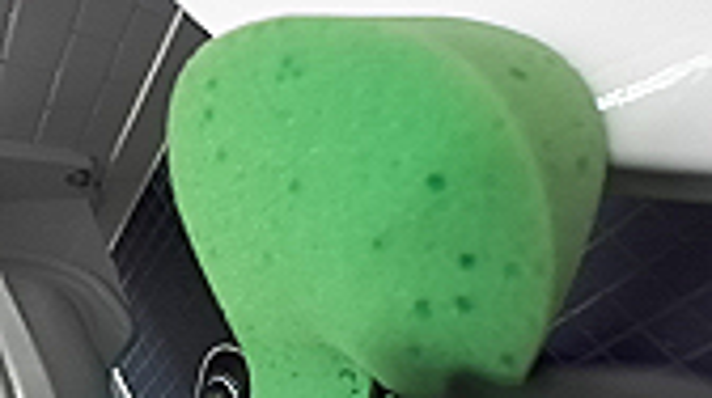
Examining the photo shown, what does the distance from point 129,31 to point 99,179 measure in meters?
0.343

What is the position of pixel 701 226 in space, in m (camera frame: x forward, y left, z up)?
(0.418, -0.406, -0.028)

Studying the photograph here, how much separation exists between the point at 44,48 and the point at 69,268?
364 mm

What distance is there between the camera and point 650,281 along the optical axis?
0.445 meters

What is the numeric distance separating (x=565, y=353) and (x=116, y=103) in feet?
2.821

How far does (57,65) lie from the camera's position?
0.593 meters

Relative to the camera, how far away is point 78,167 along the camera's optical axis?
2.352 ft

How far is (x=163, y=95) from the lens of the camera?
0.745 metres

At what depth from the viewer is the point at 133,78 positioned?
687 millimetres

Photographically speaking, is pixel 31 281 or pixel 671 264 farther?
pixel 31 281

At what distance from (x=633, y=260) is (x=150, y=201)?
0.954 m

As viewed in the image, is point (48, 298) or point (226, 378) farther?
point (48, 298)

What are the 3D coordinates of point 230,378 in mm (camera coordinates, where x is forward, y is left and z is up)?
(438, 136, -210)

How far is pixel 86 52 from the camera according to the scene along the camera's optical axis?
608mm

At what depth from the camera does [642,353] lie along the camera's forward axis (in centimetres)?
45.6

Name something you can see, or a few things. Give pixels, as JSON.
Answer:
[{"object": "sponge", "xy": [383, 201]}]

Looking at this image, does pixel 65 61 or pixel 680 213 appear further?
pixel 65 61

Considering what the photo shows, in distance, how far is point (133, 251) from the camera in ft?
3.177
